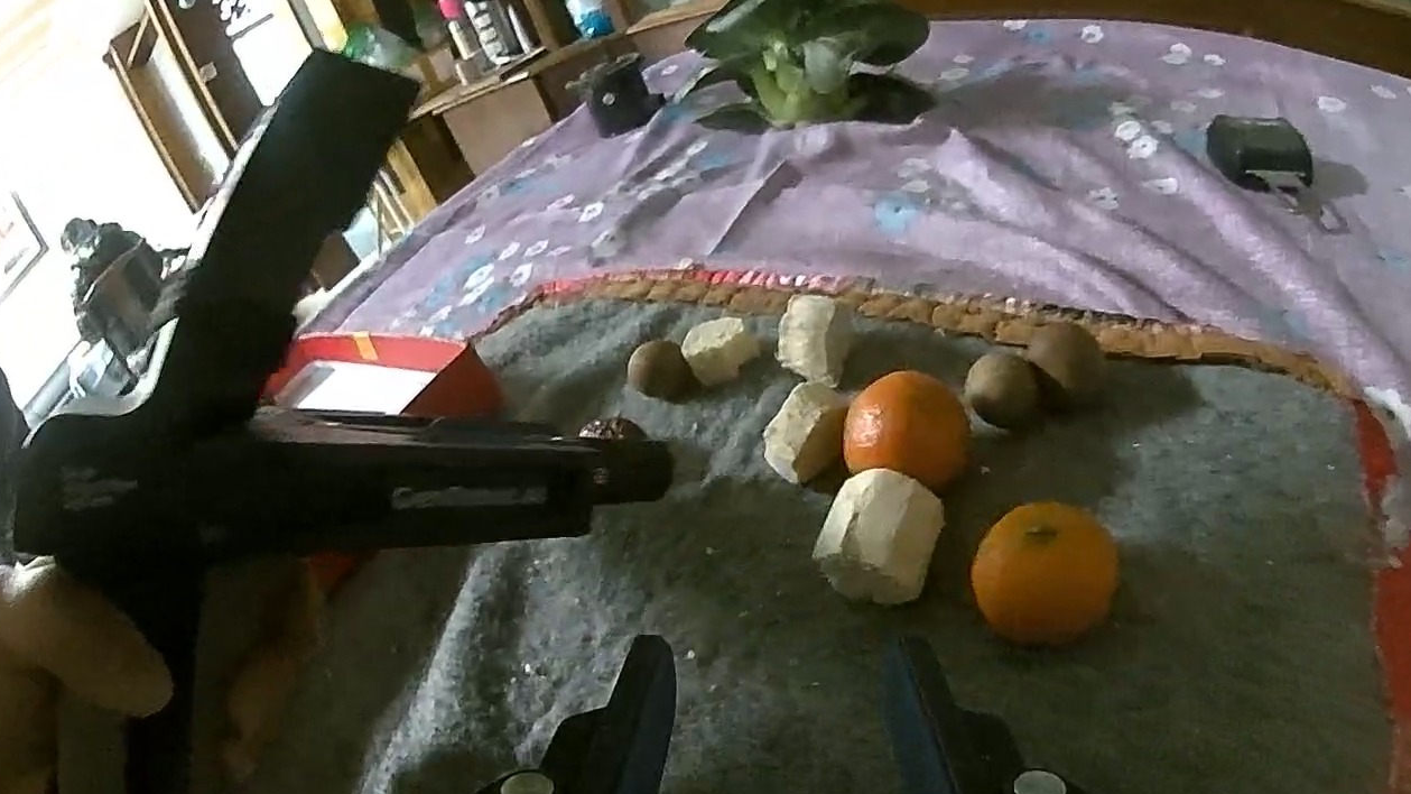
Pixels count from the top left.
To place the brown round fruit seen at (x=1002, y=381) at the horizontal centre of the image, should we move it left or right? left
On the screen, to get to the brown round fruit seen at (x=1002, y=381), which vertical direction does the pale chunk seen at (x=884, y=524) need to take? up
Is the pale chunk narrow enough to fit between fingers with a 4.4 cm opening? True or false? true
